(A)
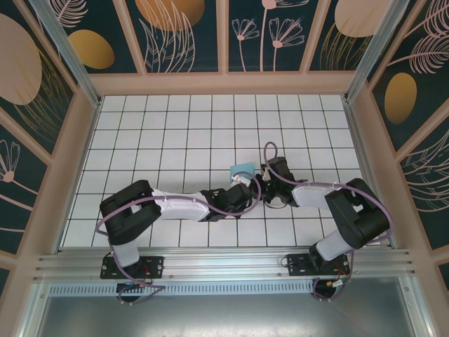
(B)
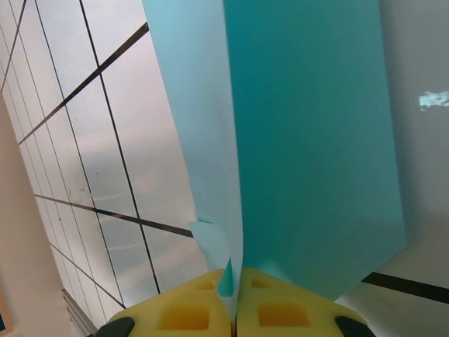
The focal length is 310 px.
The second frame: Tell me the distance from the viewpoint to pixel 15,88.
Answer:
45cm.
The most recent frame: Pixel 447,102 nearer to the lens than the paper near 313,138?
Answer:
Yes.
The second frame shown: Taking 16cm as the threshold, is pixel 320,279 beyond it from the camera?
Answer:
No.
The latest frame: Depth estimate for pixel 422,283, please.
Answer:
7cm.
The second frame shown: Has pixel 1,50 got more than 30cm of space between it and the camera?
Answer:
Yes.
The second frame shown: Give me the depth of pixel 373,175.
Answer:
8cm.
